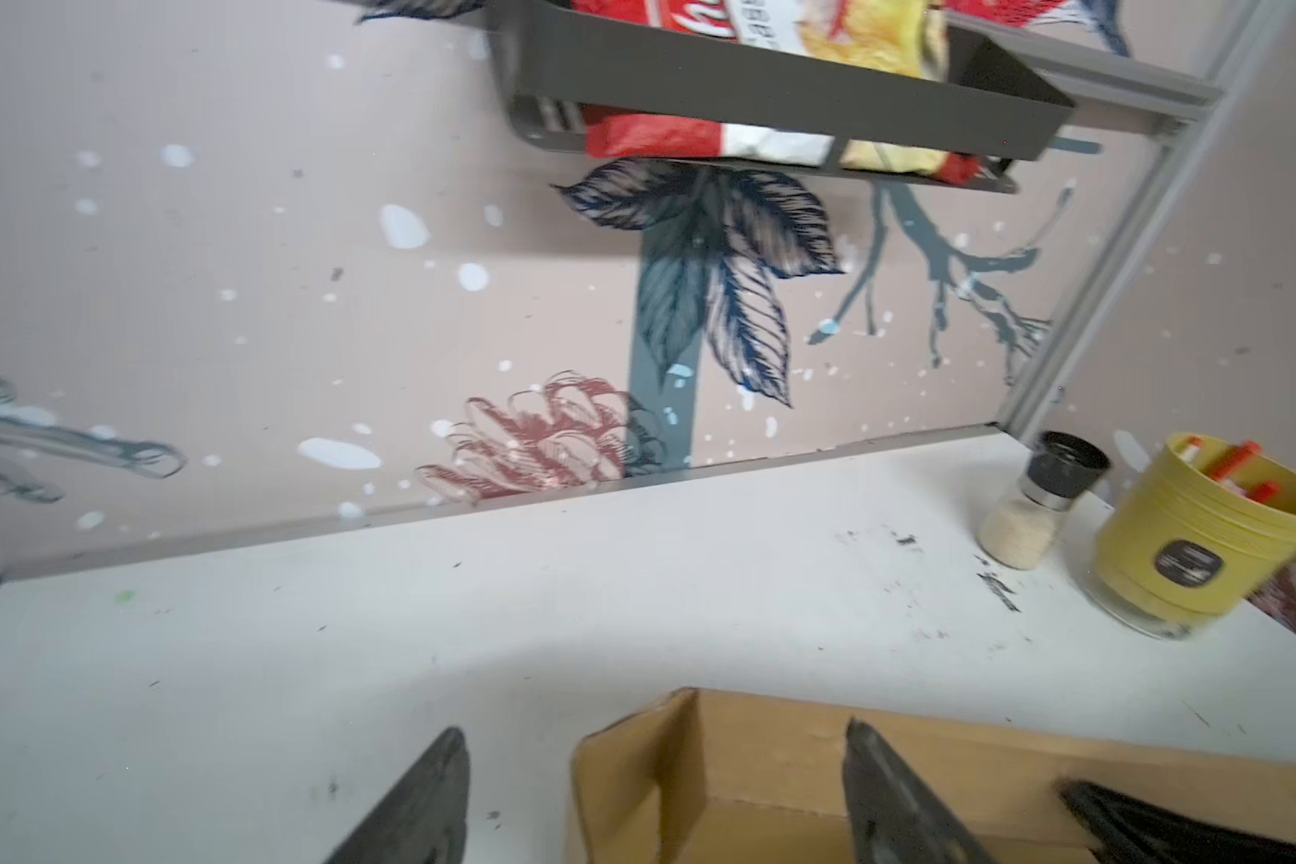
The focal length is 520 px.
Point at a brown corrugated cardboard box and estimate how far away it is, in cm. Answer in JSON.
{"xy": [750, 820], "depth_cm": 19.1}
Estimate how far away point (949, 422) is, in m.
0.796
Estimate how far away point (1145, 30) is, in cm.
54.2
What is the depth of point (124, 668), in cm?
35.3
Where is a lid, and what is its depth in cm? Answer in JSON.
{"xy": [1068, 465], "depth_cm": 47.9}
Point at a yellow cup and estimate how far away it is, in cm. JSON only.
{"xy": [1191, 545], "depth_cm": 44.7}
